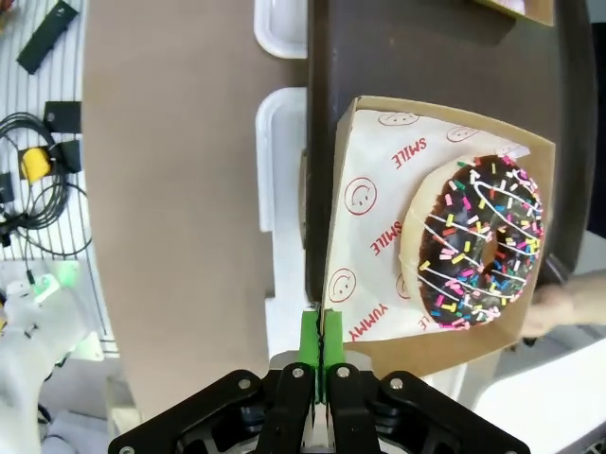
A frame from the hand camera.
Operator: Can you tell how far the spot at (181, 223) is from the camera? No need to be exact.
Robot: approx. 446 millimeters
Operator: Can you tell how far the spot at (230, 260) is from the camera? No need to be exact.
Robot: approx. 471 millimeters
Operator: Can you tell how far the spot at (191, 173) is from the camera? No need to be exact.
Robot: approx. 430 millimeters
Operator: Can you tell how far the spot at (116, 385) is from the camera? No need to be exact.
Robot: approx. 1507 millimeters
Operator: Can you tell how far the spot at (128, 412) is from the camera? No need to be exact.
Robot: approx. 1360 millimeters
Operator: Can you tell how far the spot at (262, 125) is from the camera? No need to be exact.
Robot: approx. 401 millimeters
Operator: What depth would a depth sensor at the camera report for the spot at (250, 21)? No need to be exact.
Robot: approx. 382 millimeters
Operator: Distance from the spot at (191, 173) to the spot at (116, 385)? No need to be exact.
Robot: approx. 1621 millimeters
